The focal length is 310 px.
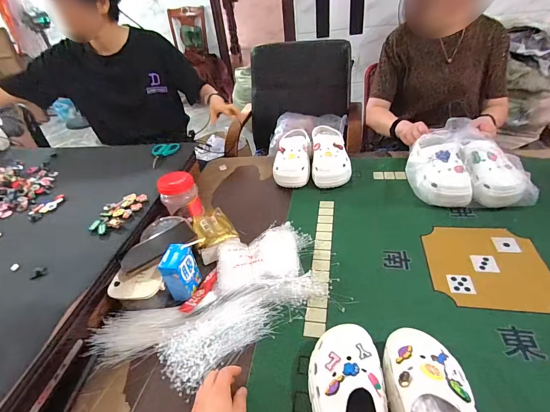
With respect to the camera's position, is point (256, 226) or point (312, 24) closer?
point (256, 226)

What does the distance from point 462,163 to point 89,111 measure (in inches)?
52.14

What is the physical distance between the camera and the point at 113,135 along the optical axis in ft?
4.269

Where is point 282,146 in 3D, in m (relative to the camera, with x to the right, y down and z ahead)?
(0.023, -0.182, 0.949)

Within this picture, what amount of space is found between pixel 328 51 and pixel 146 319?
131.7 centimetres

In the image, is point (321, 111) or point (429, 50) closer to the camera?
point (429, 50)

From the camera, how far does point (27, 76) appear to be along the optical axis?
110.3 cm

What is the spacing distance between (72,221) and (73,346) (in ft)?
1.007

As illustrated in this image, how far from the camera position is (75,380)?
544 millimetres

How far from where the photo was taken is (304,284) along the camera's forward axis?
0.617 meters

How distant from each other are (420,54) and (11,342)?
4.280ft

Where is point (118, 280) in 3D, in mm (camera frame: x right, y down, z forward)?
(-325, 155, 646)

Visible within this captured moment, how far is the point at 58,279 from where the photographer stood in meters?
0.606

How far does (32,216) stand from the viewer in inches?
30.48

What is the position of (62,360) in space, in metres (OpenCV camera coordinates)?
(-0.361, 0.263, 0.528)

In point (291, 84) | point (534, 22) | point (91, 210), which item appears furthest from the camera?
point (534, 22)

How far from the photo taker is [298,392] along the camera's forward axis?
48.7 centimetres

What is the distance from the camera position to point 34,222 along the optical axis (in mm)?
756

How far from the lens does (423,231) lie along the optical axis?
736 millimetres

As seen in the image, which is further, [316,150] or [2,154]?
[2,154]

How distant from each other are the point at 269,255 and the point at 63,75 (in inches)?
42.88

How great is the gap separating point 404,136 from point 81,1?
1.060m

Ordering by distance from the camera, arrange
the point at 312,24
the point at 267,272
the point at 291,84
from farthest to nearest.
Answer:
the point at 312,24
the point at 291,84
the point at 267,272
